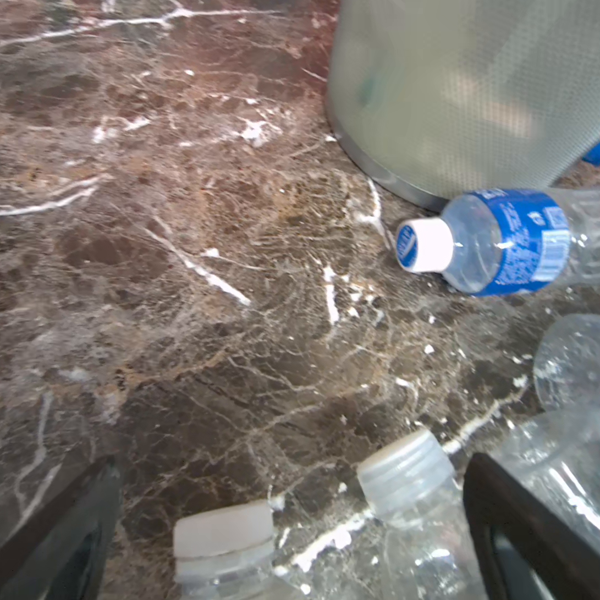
Which border of the image, left or right, is nearer to the pale ribbed bottle cap at (411, 467)?
right

Would the pale ribbed bottle cap at (411, 467) survive a crop that discards everything to the right of the gripper?
no

